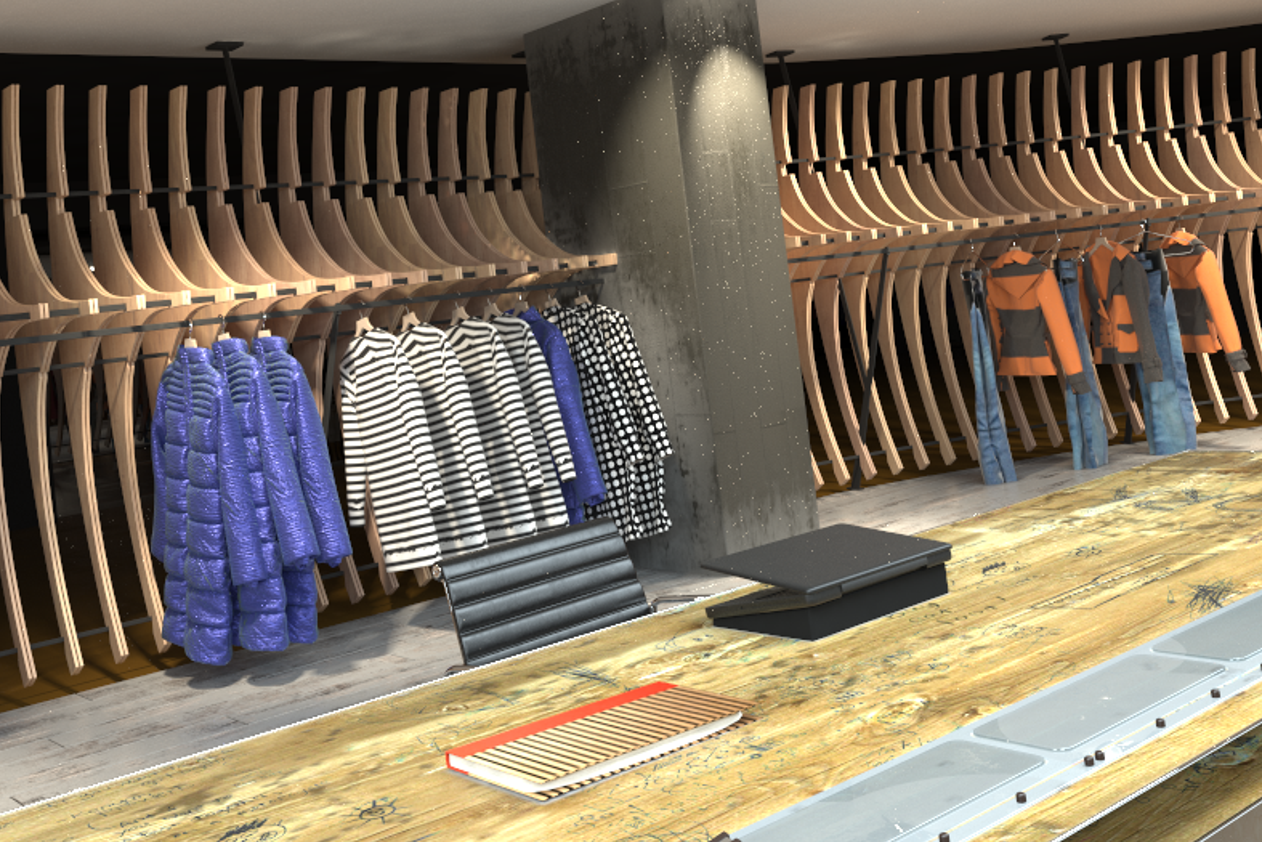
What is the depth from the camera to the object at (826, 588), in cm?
246.4
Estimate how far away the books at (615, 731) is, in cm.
185.9
